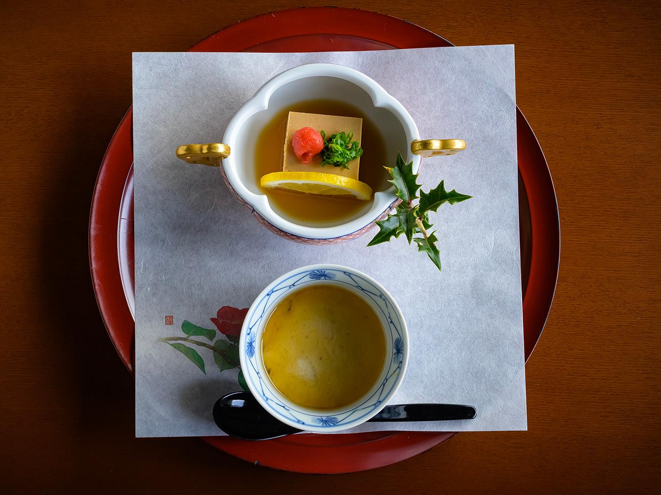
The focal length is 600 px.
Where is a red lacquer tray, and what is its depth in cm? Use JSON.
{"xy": [315, 40], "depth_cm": 35.0}
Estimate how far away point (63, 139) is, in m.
0.40
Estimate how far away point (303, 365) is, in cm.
32.8
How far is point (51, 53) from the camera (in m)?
0.40
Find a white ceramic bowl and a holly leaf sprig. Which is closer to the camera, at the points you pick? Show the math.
White ceramic bowl: pixel (307, 91), depth ≈ 32.8 cm
Holly leaf sprig: pixel (414, 211), depth ≈ 29.0 cm
Depths: 29.0 < 32.8
Answer: holly leaf sprig
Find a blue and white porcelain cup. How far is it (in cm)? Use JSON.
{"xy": [389, 349], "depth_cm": 31.4}
